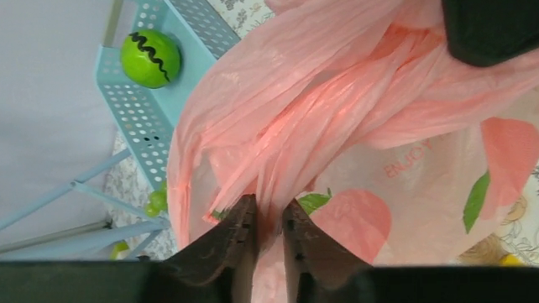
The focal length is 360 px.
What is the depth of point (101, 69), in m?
0.55
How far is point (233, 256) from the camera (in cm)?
8.4
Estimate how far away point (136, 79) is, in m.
0.50
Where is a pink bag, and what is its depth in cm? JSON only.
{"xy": [338, 111], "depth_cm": 11.6}
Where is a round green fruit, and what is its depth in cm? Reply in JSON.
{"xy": [150, 58], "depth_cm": 48.0}
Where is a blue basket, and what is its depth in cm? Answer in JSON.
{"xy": [195, 35], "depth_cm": 37.2}
